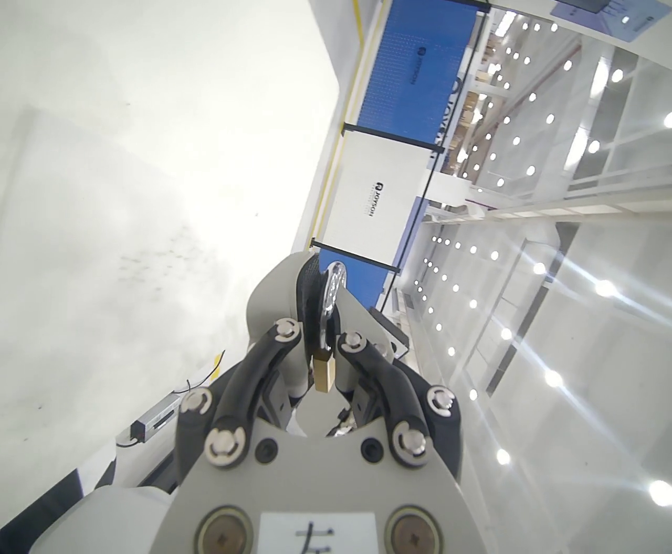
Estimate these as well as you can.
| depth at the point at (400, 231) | 294.3 cm |
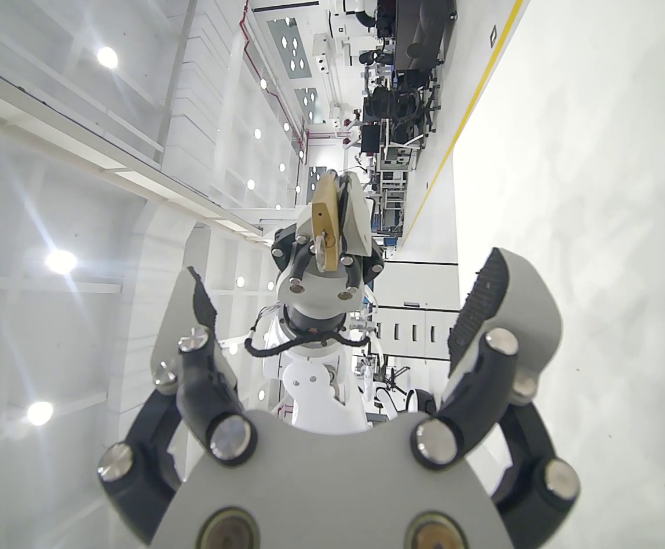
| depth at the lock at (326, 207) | 14.7 cm |
